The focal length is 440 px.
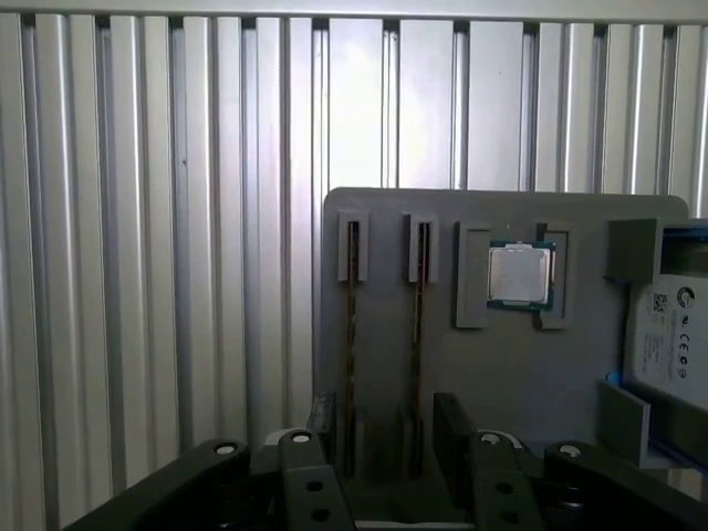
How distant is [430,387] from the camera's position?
248mm

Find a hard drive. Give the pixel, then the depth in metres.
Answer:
(668, 333), 0.212 metres

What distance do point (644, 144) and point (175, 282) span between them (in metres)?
0.279

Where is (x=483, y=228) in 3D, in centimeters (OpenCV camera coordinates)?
(6.9, -2.2, 23.3)

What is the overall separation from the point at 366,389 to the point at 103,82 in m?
0.227

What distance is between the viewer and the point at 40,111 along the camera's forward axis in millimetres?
241

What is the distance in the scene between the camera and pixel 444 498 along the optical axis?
0.252 m

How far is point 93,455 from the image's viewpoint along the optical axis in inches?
10.04

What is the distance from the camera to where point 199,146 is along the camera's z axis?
0.243 meters

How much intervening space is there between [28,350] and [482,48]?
0.311 meters

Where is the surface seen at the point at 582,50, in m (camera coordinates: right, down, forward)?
(0.128, -0.123, 0.242)

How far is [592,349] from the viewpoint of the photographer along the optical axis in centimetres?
24.8

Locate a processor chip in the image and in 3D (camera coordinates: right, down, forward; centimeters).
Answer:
[520,277], at (8.9, 0.4, 23.6)

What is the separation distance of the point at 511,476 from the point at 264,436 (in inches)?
7.63

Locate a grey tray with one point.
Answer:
[497, 376]

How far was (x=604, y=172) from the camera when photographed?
9.72 inches

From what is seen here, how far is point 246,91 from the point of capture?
0.795 ft
